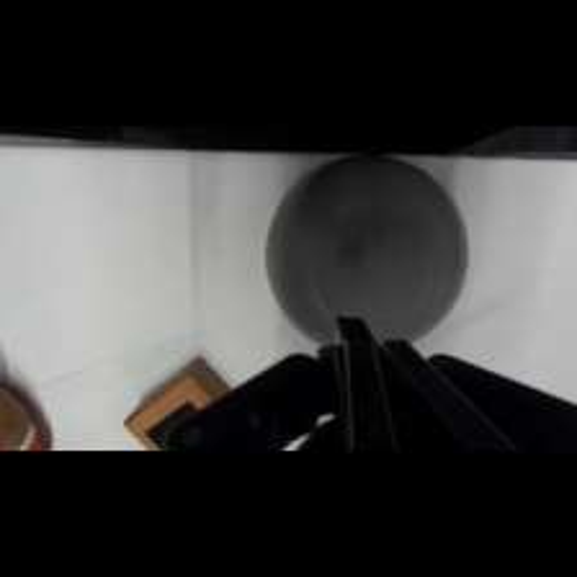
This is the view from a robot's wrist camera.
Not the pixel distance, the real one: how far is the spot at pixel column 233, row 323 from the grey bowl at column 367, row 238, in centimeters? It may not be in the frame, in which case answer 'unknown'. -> 15.2
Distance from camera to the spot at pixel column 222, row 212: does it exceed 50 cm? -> No.
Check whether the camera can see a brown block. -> Yes.
